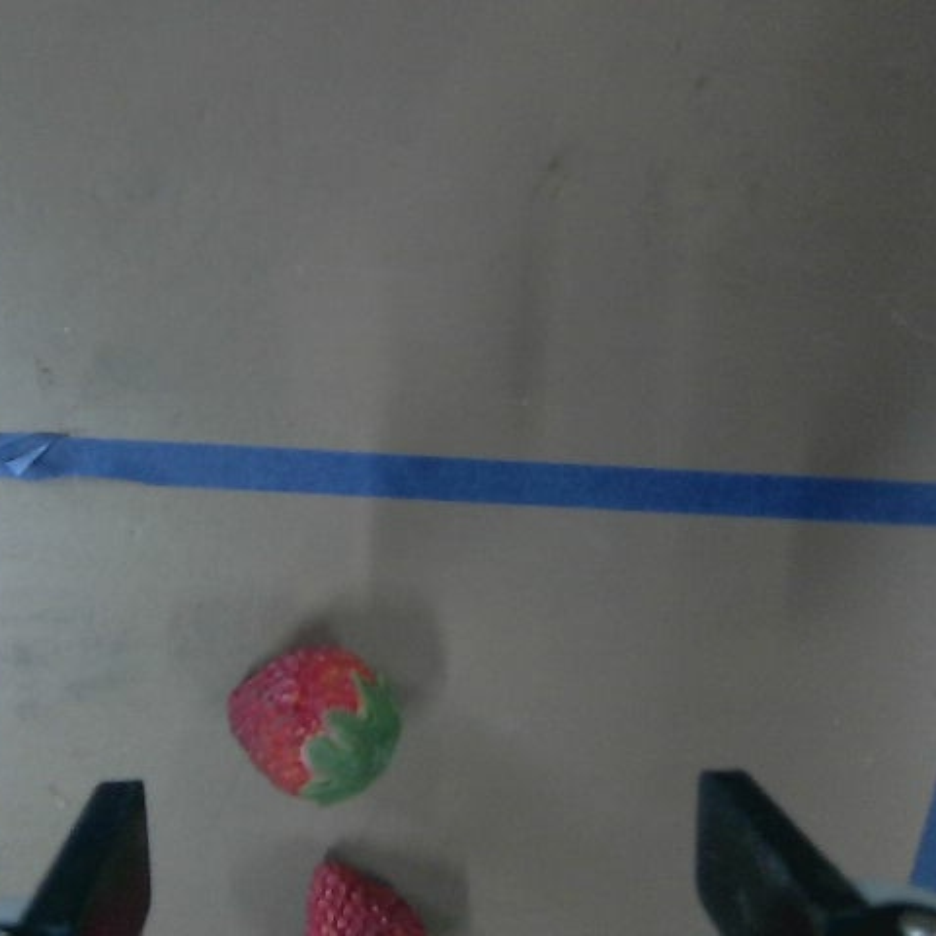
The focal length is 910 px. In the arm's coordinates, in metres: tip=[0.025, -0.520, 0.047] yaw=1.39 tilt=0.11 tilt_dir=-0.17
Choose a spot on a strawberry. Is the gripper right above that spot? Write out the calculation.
Strawberry: pixel (316, 722)
Spot straight below the gripper: (406, 708)
Gap right in the picture: about -0.019 m
Gap up in the picture: about 0.003 m
Picture right, in the arm's axes = (cos(yaw), sin(yaw)) = (cos(1.39), sin(1.39)) = (0.180, 0.984)
Picture up, in the arm's axes = (-sin(yaw), cos(yaw)) = (-0.984, 0.180)
Move = gap right * picture right + gap up * picture up = -0.019 * (0.180, 0.984) + 0.003 * (-0.984, 0.180) = (-0.006, -0.018) m
New position = tip + move = (0.025, -0.520) + (-0.006, -0.018) = (0.019, -0.538) m
Distance to move = sqrt((-0.006)^2 + (-0.018)^2) = 0.019 m
Lined up (within 0.02 m)? 0.019 < 0.02, so yes
